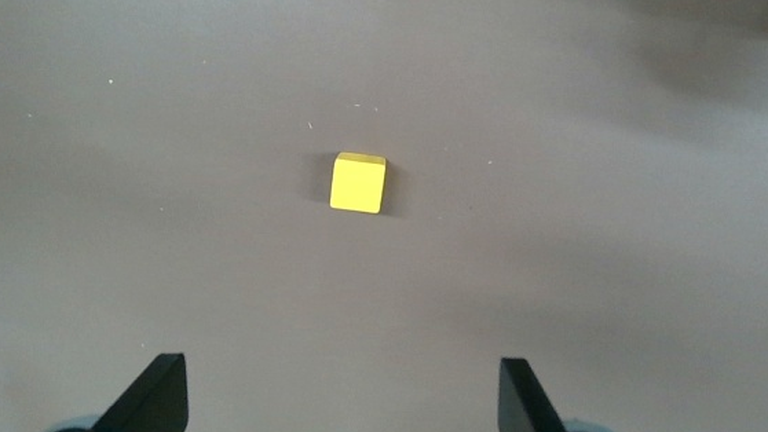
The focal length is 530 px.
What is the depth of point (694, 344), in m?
0.589
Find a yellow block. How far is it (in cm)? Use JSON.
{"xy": [359, 174], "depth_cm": 52.5}
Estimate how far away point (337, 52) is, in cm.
54.9
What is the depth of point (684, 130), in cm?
54.4
